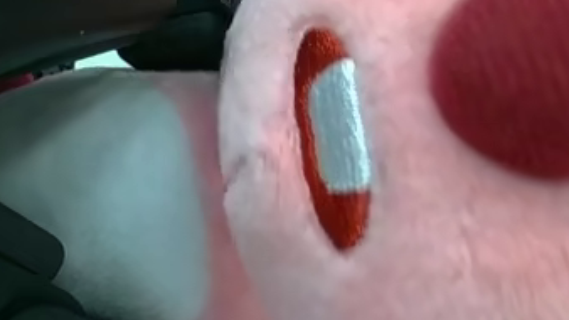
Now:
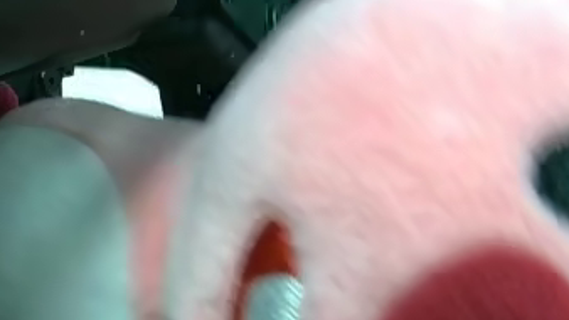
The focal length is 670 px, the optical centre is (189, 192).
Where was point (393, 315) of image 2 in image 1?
moved
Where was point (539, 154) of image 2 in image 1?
moved
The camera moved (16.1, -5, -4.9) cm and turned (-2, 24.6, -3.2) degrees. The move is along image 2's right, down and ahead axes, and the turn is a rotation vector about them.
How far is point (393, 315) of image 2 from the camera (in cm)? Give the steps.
Same point in image 1: it moved, so can't triangulate
Depth ≈ 6.2 cm
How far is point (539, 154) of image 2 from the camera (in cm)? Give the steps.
Same point in image 1: it moved, so can't triangulate
Depth ≈ 6.1 cm
